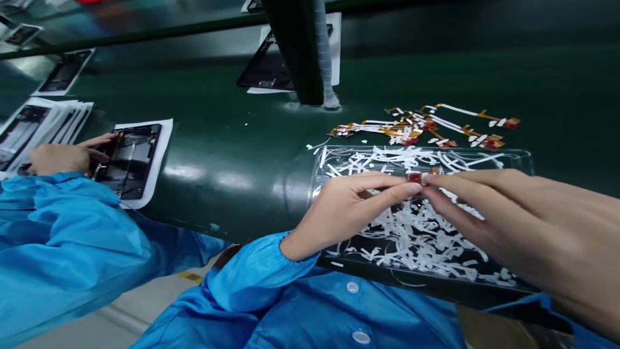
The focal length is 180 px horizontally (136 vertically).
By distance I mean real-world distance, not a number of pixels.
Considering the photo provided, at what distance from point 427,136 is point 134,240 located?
1.652 feet

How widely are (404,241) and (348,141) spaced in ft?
0.702

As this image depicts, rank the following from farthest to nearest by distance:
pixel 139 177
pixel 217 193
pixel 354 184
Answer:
pixel 139 177, pixel 217 193, pixel 354 184

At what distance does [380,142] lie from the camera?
315 mm

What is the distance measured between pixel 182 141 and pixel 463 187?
49.2cm

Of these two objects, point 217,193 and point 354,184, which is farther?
point 217,193

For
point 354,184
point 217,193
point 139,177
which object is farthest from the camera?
point 139,177

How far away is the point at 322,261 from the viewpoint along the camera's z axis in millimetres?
274

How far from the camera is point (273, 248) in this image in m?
0.199

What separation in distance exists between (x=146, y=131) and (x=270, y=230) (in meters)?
0.446

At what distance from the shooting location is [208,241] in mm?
526

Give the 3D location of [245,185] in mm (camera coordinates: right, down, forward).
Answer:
(-119, 26, 331)

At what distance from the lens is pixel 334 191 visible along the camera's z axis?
179 mm

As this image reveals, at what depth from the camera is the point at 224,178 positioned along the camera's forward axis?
34.4cm

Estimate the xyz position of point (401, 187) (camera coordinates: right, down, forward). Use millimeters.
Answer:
(84, 16, 177)

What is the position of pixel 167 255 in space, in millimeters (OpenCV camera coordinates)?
(-342, 257, 409)

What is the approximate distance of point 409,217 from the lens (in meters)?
0.262

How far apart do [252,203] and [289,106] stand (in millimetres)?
260

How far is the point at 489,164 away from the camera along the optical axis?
0.275 metres

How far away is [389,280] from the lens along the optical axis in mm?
249

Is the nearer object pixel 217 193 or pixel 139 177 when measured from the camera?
pixel 217 193

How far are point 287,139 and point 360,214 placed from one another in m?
0.241
